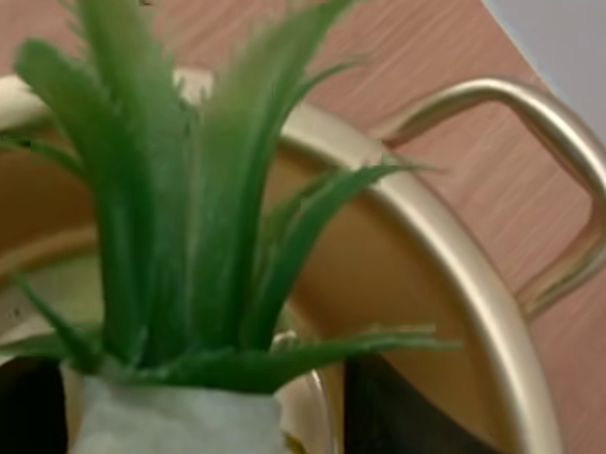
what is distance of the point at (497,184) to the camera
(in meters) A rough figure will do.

0.24

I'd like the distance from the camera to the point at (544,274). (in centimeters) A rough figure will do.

24

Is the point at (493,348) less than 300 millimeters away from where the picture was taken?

Yes.

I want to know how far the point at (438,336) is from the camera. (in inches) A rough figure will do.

6

